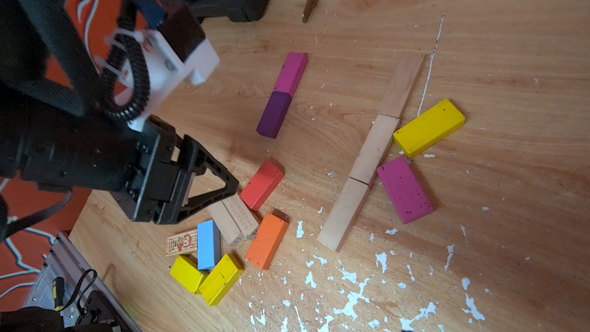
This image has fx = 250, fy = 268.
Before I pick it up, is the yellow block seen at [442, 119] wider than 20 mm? yes
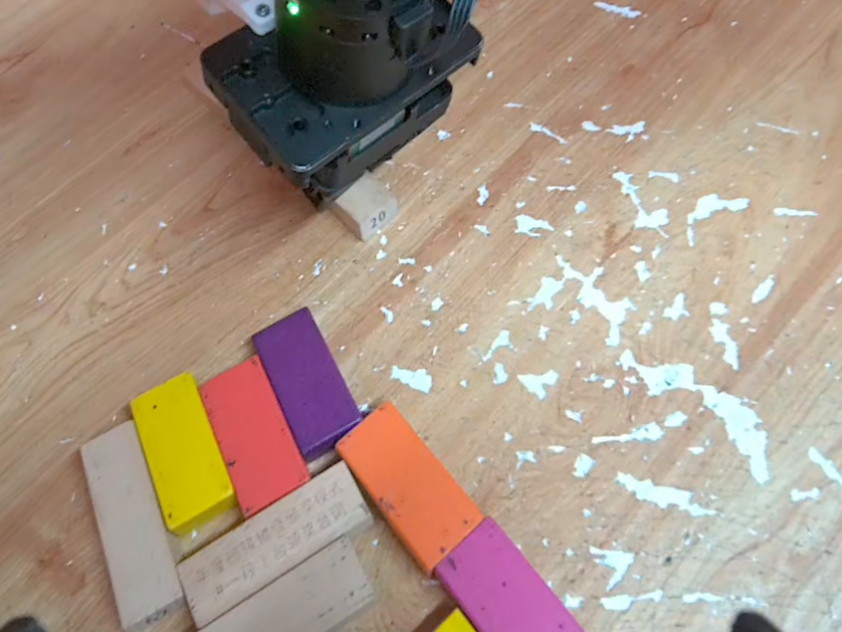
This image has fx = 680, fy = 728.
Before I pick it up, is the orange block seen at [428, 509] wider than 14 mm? yes
